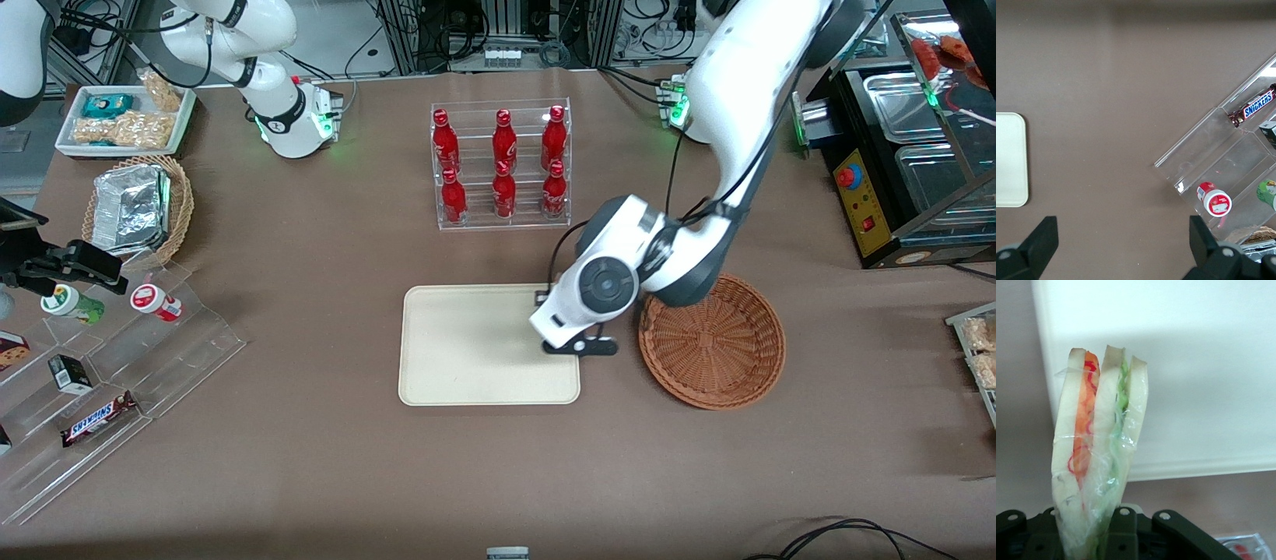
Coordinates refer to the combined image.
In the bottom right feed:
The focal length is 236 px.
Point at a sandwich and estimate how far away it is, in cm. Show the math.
Pixel: (1097, 451)
Endpoints: (1053, 446), (1131, 460)
Size in the image = √((1131 − 1053)² + (460 − 446)²) = 79 px
Real size ≈ 4.2 cm
Distance from the camera = focal length × real size ÷ size in the image = 236 × 4.2 ÷ 79 = 12.5 cm
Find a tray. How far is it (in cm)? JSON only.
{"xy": [1172, 341], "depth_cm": 25.7}
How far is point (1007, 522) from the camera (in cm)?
10.8
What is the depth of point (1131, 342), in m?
0.253
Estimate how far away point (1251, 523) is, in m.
0.387
